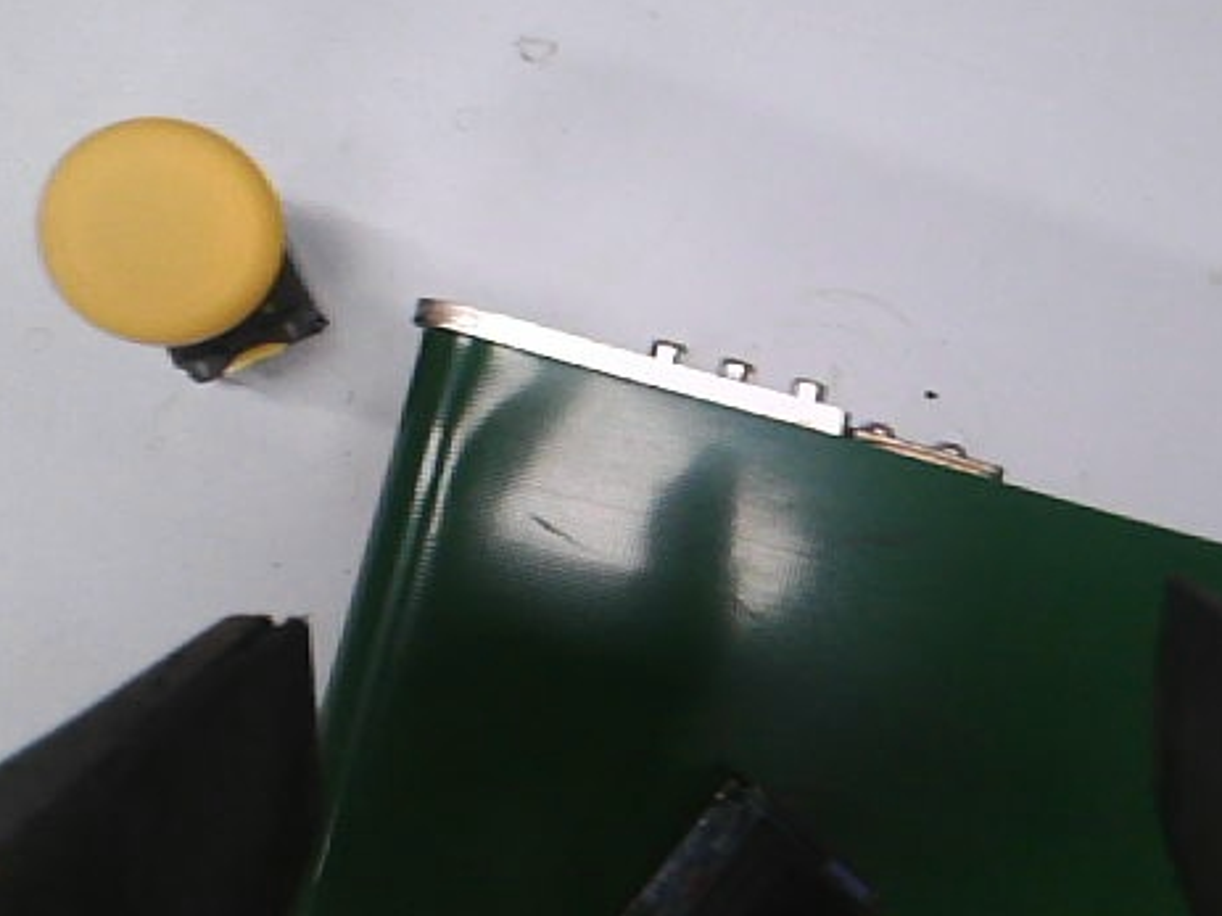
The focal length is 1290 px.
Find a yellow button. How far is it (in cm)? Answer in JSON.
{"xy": [159, 215], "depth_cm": 21.5}
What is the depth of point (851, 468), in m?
0.241
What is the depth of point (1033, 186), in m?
0.325
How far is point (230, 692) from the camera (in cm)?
9.5
